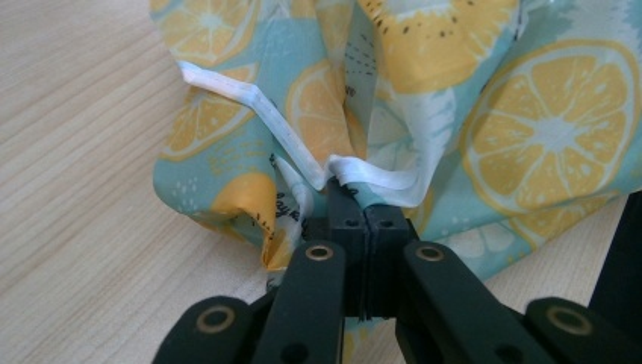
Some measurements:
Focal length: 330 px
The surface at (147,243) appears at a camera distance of 0.137 metres.
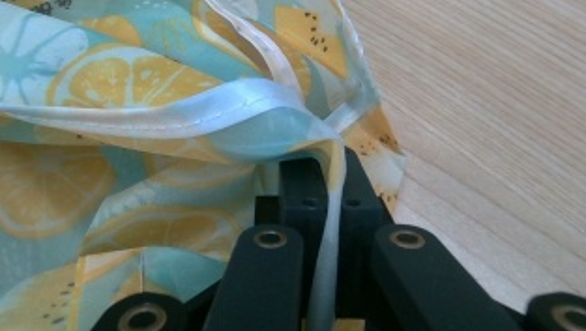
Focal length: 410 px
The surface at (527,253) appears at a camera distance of 0.117 metres.
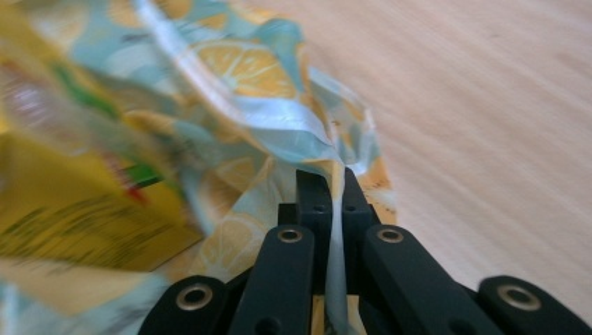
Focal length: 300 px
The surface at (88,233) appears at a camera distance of 0.108 metres.
